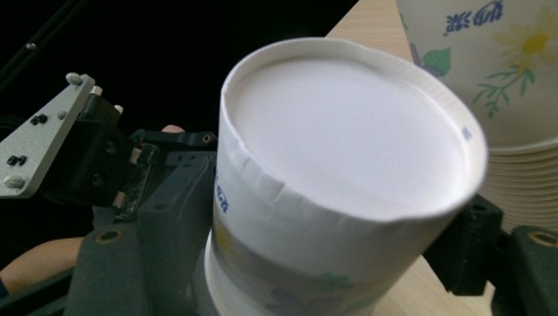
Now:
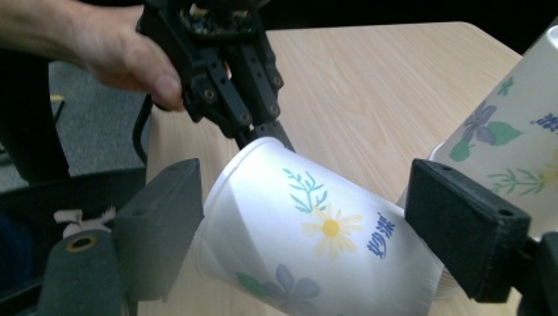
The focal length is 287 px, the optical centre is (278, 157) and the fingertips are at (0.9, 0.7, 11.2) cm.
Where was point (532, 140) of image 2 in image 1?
[464, 46]
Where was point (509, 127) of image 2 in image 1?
[436, 51]
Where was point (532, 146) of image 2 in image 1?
[471, 51]
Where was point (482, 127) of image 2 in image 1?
[423, 66]
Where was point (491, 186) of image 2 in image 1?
[486, 108]
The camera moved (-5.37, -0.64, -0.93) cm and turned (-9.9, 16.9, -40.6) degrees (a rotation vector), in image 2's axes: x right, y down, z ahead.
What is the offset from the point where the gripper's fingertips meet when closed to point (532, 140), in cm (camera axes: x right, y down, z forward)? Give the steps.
Match in image 1: (464, 46)
Lens distortion: small
Corrected for the turn = (464, 46) rotated by (9.9, -16.9, 40.6) degrees = (409, 120)
Disparity in x = 409 - 532 = -123 px
Pixels from centre = 409 - 278 = 131 px
Depth = (focal length * move right - pixels from centre * move ahead) / disparity = (287 * (-5.37) - 131 * (-0.93)) / (-123) = (-1541.19 - (-121.83)) / (-123) = -1419.36 / (-123) = 11.5 cm
Right of the camera = (x - centre x) * depth / focal length = (532 - 278) * 11.5 / 287 = 10.2 cm
Down from the camera = (y - centre y) * depth / focal length = (140 - 157) * 11.5 / 287 = -0.7 cm
From the fingertips = (right, down, depth) - fingertips = (10.2, -0.7, 11.5) - (0.9, 0.7, 11.2) = (9.3, -1.4, 0.3) cm
Would closing now pinch that exact spot? no
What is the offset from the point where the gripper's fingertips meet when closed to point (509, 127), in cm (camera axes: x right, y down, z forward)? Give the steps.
Match in image 1: (436, 51)
Lens distortion: small
Corrected for the turn = (436, 51) rotated by (9.9, -16.9, 40.6) degrees = (391, 107)
Disparity in x = 391 - 509 = -118 px
Pixels from centre = 391 - 278 = 113 px
Depth = (focal length * move right - pixels from centre * move ahead) / disparity = (287 * (-5.37) - 113 * (-0.93)) / (-118) = (-1541.19 - (-105.09)) / (-118) = -1436.1 / (-118) = 12.2 cm
Right of the camera ≈ 10.0 cm
Down from the camera ≈ -1.3 cm
From the fingertips = (right, down, depth) - fingertips = (10.0, -1.3, 12.2) - (0.9, 0.7, 11.2) = (9.1, -2.0, 1.0) cm
Would closing now pinch that exact spot? no
